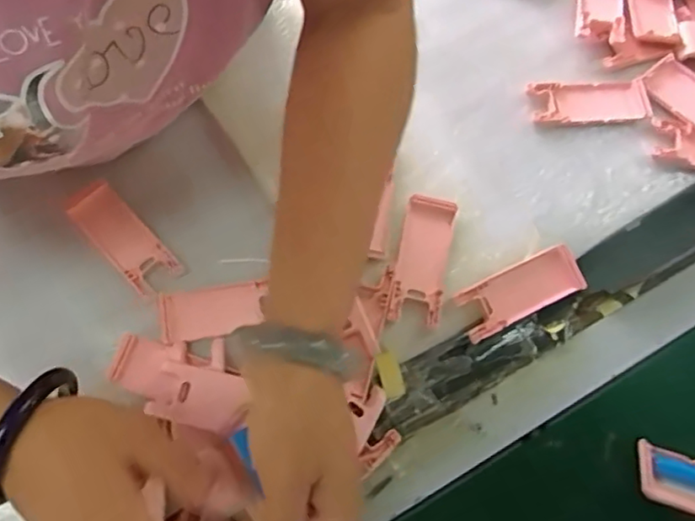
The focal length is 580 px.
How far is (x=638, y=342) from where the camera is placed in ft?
1.57

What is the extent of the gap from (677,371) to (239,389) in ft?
2.01

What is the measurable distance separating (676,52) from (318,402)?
478mm

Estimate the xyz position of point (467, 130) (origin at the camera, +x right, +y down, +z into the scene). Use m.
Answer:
(0.102, -0.113, 0.508)

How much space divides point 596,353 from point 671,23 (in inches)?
12.37

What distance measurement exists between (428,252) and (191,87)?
22.5 centimetres

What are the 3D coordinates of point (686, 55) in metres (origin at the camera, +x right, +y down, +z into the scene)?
(0.299, -0.183, 0.537)

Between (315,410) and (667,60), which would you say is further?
(667,60)

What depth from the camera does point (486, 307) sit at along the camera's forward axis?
45.1 cm

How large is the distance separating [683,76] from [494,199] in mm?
214

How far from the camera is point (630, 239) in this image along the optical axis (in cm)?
49.7

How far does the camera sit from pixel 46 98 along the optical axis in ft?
0.79

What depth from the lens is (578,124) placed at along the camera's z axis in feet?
1.68

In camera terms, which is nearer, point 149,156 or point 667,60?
point 149,156

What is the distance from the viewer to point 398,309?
44.2 cm

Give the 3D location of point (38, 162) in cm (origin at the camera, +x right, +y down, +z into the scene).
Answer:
(-15.5, -4.9, 27.3)

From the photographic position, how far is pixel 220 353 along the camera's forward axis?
16.56 inches

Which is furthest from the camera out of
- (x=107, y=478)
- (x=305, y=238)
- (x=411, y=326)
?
(x=411, y=326)

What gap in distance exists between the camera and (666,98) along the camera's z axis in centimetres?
52.9

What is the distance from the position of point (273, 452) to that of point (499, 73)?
0.40m

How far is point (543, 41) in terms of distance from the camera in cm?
54.2

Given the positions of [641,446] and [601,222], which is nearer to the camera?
[641,446]

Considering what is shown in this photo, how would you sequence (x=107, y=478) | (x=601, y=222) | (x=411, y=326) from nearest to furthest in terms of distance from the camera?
(x=107, y=478), (x=411, y=326), (x=601, y=222)
